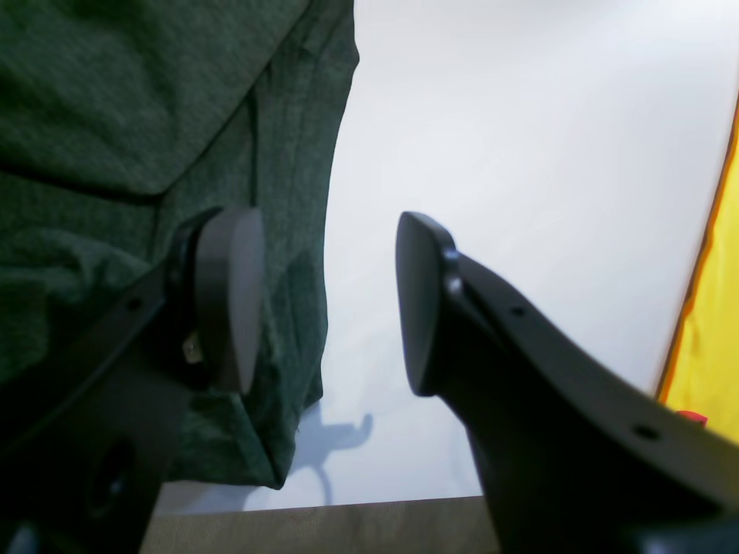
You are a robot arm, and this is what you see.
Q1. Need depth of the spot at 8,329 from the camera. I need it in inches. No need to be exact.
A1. Roughly 5 inches

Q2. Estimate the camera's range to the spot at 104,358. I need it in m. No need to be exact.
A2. Roughly 0.06 metres

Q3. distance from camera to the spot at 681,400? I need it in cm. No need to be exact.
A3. Roughly 33 centimetres

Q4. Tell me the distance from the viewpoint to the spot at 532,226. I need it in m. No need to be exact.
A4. Roughly 0.24 metres

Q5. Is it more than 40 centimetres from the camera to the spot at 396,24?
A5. No

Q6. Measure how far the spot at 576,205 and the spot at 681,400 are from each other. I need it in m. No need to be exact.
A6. Roughly 0.19 metres

